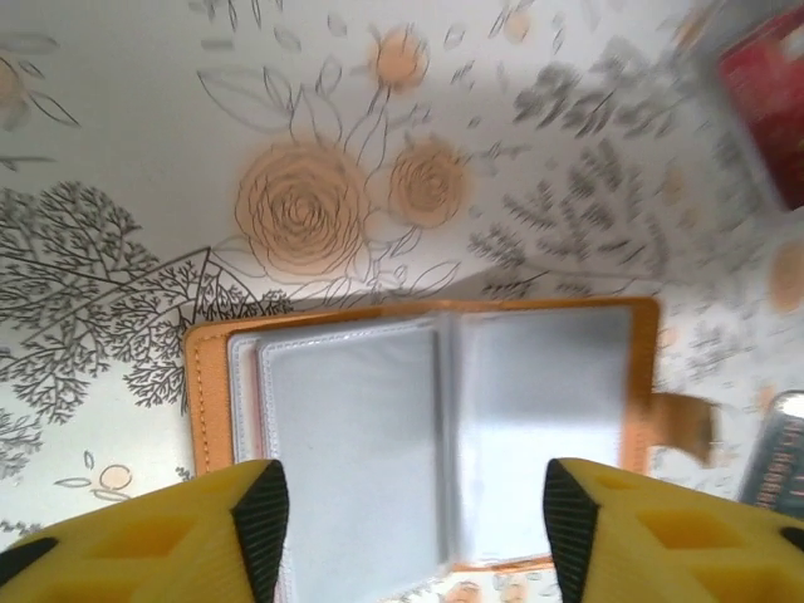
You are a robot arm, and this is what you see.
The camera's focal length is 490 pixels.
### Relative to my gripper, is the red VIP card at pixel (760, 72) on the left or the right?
right

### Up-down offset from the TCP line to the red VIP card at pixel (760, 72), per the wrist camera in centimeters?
up by 7.0 centimetres

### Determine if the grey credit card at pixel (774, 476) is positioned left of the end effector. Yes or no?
no

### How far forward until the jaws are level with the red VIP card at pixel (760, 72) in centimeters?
15.0 centimetres

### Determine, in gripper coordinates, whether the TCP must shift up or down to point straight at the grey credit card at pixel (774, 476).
down

